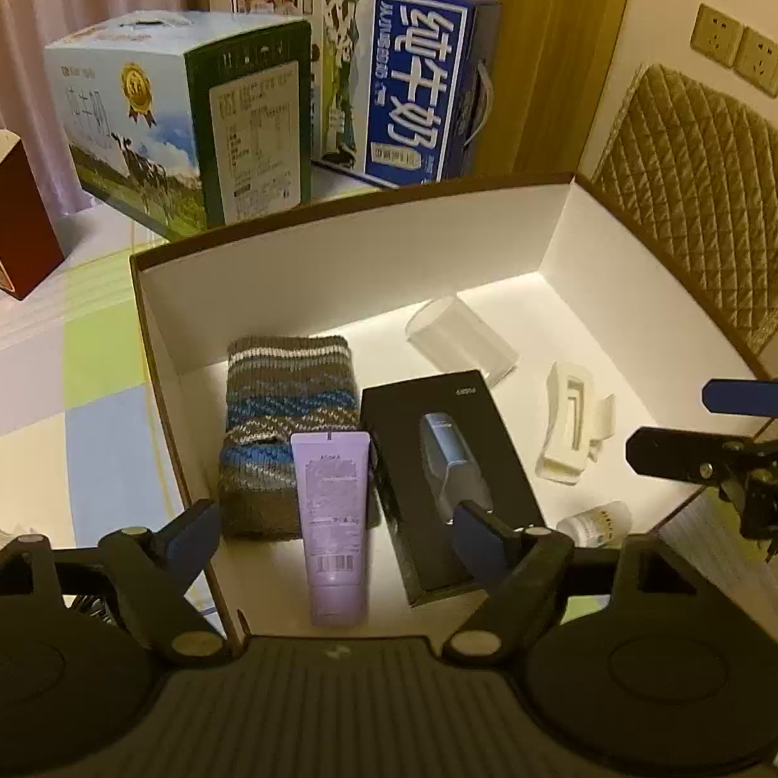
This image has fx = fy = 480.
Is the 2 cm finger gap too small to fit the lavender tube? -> Yes
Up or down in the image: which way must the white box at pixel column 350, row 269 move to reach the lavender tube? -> down
